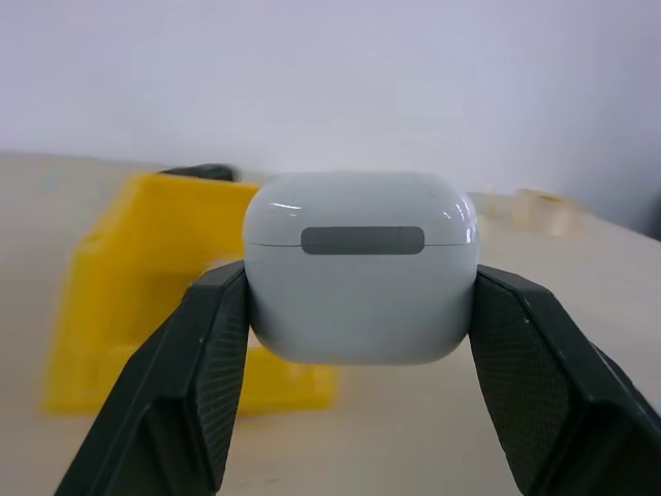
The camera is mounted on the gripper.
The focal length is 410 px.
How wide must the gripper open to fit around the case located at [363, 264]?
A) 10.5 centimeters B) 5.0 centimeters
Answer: B) 5.0 centimeters
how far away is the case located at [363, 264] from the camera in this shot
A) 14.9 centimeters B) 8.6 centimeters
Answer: B) 8.6 centimeters
